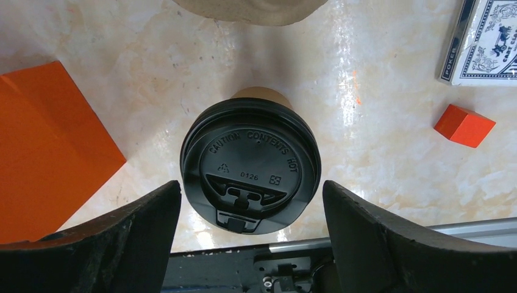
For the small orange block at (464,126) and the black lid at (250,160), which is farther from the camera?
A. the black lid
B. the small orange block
B
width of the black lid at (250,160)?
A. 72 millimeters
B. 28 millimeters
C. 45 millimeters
A
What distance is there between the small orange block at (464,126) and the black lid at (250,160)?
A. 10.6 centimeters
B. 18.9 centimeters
B
